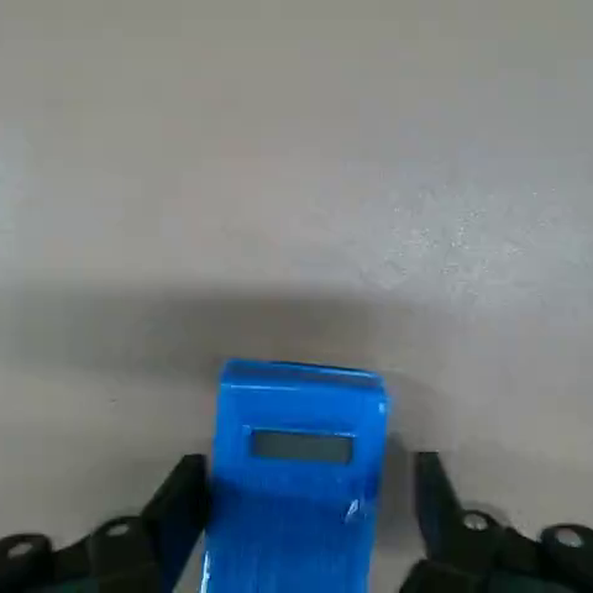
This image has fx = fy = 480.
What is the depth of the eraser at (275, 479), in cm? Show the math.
Actual size ≈ 4.8 cm
Opposite edges: (212, 473), (376, 489)
Size in pixels = √((376 - 212)² + (489 - 473)²) = 165 px
Depth = focal length × actual size / size in pixels = 480 × 4.8 / 165 = 14.0 cm
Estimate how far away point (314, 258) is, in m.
0.173
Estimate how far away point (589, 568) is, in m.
0.087
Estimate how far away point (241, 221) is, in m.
0.174
